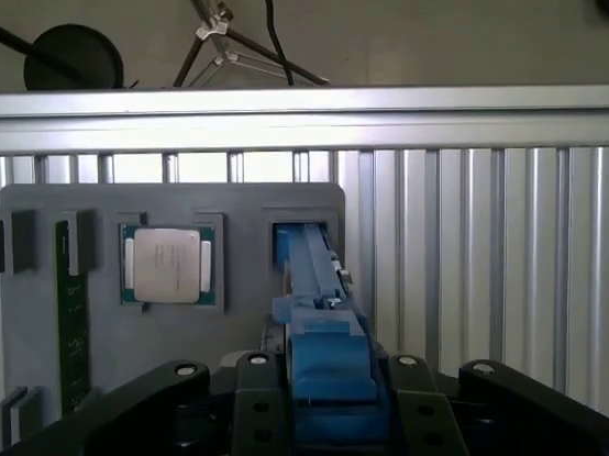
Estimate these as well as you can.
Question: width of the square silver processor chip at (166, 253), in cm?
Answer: 3.7 centimetres

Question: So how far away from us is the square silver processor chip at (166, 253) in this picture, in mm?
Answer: 240 millimetres

